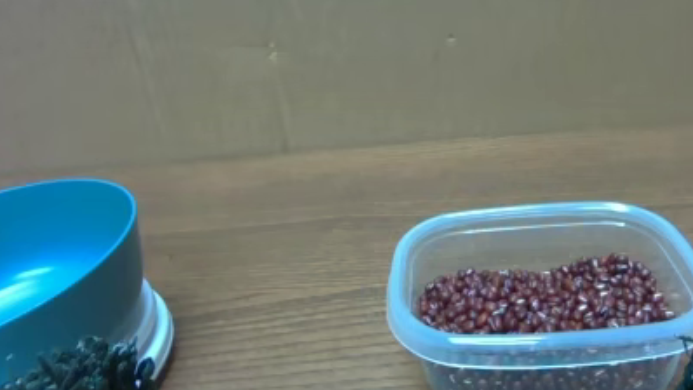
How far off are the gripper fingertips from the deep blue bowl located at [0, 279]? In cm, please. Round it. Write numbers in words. thirty-nine centimetres
